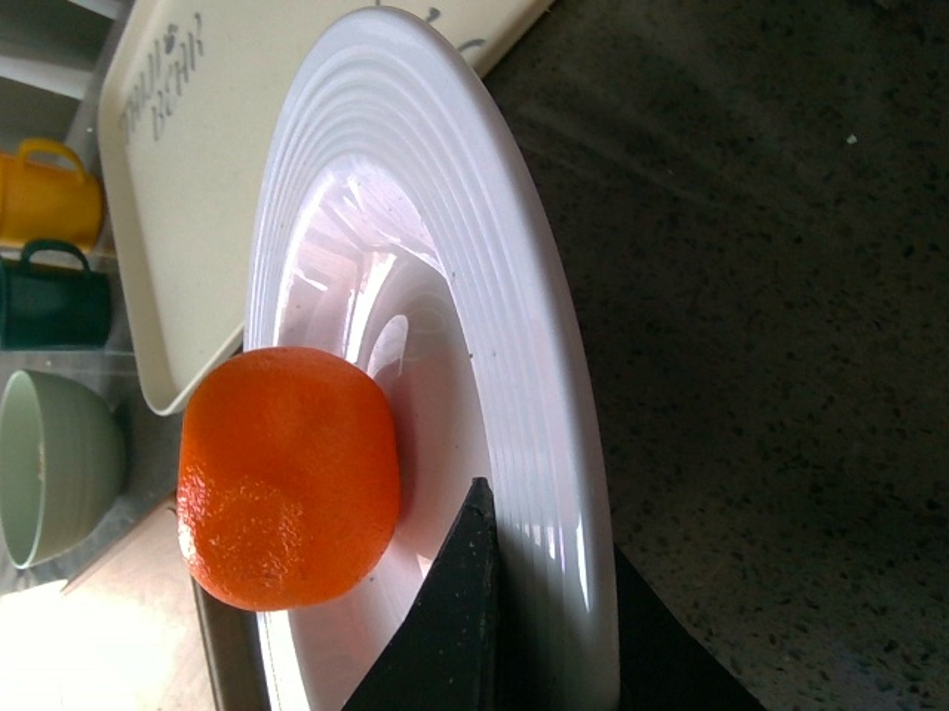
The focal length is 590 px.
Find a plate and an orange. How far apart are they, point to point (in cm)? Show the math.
Plate: pixel (404, 258), depth ≈ 15.0 cm
Orange: pixel (288, 467), depth ≈ 13.9 cm
Difference in the image plane ≈ 5.7 cm
Depth difference = 15.0 - 13.9 = 1.1 cm
Total distance = sqrt(difference in the image plane^2 + depth difference^2) = sqrt(5.7^2 + 1.1^2) = 5.8 cm
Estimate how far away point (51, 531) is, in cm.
37.8
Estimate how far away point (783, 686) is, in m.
0.132
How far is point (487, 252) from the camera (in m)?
0.073
